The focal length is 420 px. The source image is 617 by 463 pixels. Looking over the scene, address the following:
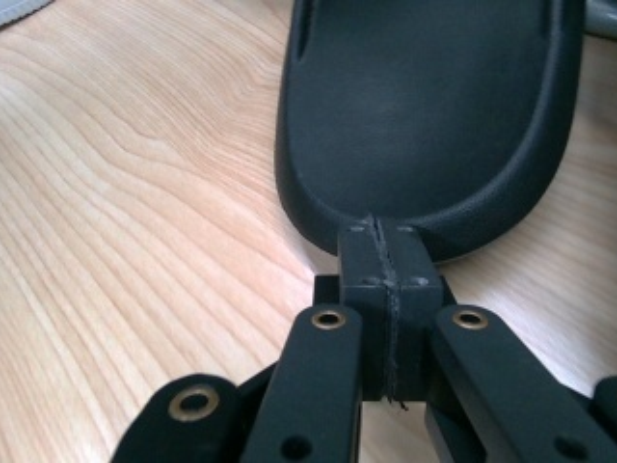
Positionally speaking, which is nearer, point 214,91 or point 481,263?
point 481,263

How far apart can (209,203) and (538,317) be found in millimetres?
118

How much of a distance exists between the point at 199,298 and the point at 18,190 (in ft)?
0.403

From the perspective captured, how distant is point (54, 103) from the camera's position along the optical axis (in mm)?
234

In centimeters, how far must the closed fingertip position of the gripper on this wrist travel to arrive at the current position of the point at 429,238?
2.0

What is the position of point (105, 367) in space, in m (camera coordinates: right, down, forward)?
(-0.065, 0.044, 0.139)

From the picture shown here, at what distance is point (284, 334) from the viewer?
12.5 centimetres

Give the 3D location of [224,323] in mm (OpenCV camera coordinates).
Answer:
(-26, 29, 134)

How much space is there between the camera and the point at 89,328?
14.8 centimetres

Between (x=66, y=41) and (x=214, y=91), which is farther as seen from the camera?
(x=66, y=41)

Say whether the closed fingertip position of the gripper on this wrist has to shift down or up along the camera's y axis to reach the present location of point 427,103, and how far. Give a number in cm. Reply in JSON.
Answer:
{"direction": "up", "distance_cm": 4.5}

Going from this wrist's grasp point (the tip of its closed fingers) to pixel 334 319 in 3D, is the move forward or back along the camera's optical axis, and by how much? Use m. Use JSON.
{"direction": "back", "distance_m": 0.039}

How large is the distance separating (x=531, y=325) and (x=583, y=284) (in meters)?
0.018

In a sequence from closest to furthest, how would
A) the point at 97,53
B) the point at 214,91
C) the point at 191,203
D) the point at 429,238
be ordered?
the point at 429,238 → the point at 191,203 → the point at 214,91 → the point at 97,53

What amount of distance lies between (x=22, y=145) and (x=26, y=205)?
1.79 inches

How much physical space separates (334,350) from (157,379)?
8.8cm

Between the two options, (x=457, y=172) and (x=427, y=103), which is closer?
(x=457, y=172)

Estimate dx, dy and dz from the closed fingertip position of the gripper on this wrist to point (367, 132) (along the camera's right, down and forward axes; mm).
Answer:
(1, -37, 16)

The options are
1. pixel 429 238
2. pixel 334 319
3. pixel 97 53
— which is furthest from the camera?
pixel 97 53

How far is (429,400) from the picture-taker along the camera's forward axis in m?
0.077

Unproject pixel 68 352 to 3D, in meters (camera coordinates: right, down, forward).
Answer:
(-0.080, 0.040, 0.146)

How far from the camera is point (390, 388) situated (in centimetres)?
8.0

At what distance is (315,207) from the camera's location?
11.3cm

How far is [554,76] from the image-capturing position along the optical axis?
9.6 centimetres

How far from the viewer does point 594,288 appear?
10.5cm

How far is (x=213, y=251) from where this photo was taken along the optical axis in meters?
0.149

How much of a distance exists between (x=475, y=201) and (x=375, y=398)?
48 millimetres
